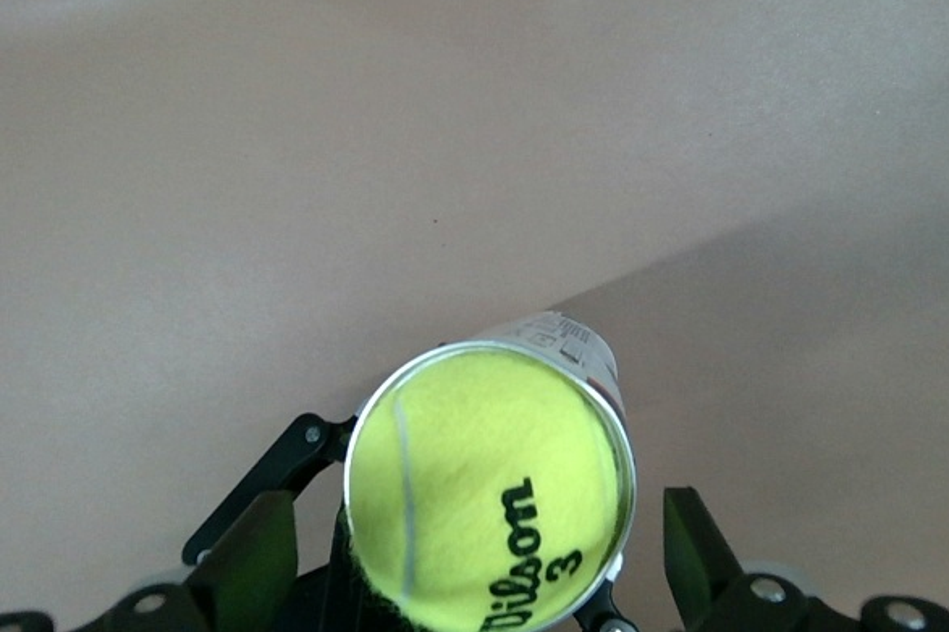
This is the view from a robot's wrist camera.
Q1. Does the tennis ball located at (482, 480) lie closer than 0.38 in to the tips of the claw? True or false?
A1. false

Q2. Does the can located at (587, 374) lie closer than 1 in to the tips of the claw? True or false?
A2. false

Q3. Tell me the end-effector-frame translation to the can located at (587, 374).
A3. 1.1 in to the right, then 1.3 in up, then 0.2 in forward

